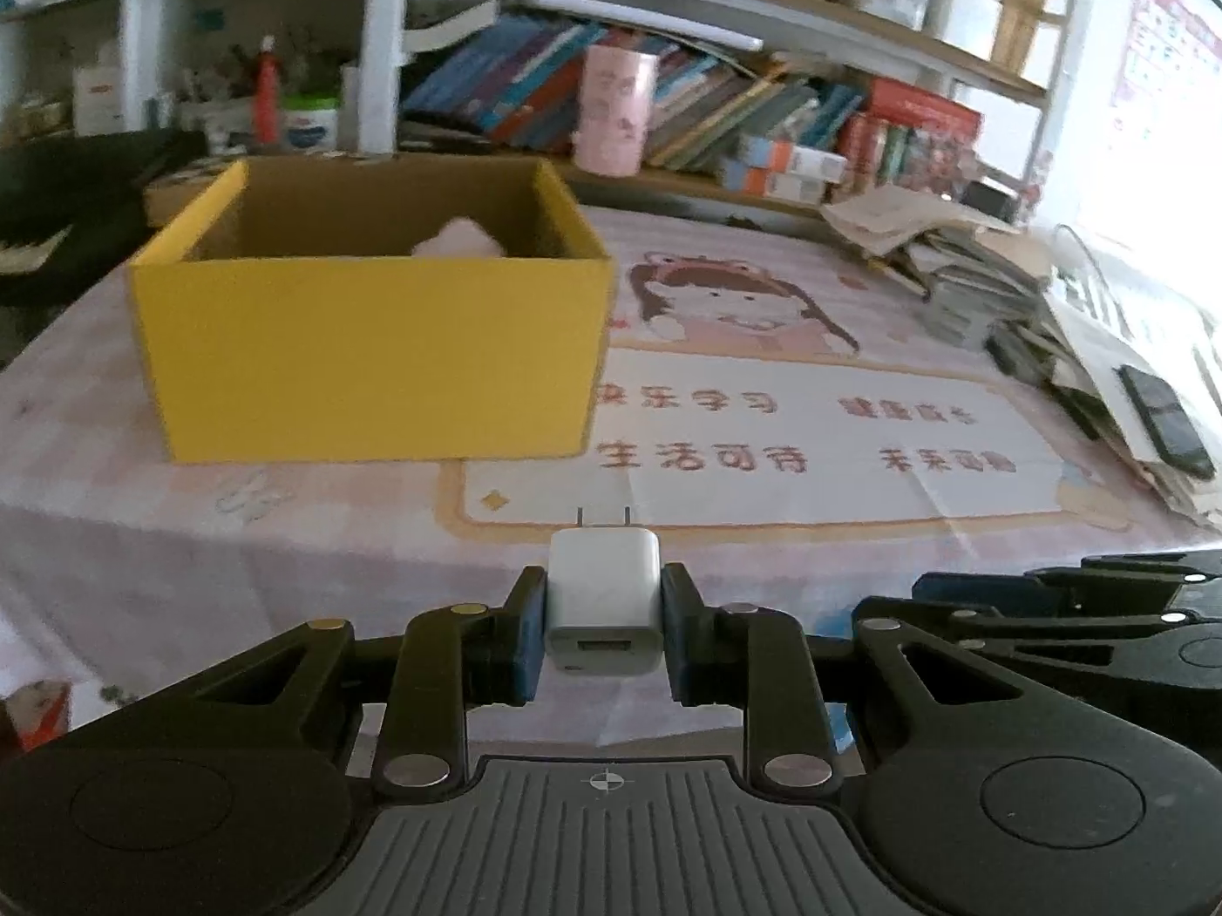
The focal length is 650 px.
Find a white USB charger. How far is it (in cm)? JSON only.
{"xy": [605, 600], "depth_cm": 12.5}
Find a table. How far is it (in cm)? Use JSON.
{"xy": [128, 546], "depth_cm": 27.0}
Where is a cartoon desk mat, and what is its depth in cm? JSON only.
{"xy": [782, 415], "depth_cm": 45.0}
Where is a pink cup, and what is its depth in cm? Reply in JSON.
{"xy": [614, 110], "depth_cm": 73.6}
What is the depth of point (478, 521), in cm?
31.8
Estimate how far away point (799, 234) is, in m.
0.895
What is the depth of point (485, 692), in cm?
9.4
